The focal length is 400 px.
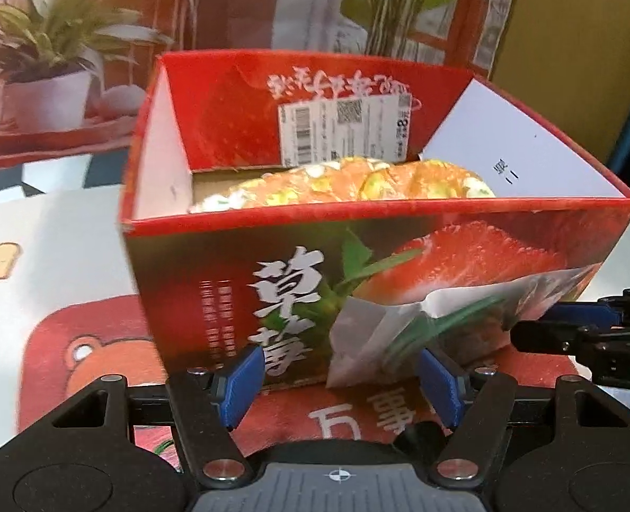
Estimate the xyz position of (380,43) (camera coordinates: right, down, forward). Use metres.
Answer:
(0.095, -0.323, 0.536)

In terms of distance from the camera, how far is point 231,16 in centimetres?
45.8

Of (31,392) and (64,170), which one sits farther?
(64,170)

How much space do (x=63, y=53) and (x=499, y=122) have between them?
0.54m

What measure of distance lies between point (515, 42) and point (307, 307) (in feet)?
2.17

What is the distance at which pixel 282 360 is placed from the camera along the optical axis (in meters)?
0.20

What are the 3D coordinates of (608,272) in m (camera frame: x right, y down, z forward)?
(0.319, 0.017, 0.347)

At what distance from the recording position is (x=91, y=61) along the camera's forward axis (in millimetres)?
428

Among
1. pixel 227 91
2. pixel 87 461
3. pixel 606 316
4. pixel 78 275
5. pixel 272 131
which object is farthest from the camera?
pixel 272 131

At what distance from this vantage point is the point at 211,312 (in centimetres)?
15.8

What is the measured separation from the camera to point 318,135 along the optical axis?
1.177 ft

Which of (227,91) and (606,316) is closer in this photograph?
(606,316)

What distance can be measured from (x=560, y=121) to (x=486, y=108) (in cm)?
42.3

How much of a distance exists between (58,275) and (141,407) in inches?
9.06

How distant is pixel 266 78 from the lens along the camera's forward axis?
310 mm

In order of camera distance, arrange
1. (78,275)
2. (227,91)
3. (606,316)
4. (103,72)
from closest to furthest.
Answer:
(606,316)
(78,275)
(227,91)
(103,72)

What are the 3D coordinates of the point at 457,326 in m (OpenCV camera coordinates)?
(0.079, 0.039, 0.210)

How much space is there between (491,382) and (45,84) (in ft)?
1.97

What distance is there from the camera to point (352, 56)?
317 millimetres

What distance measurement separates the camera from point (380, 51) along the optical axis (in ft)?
1.79

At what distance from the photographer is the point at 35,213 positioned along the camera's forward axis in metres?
0.31

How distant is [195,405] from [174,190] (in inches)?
6.92

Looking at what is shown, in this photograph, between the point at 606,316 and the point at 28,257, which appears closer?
the point at 606,316
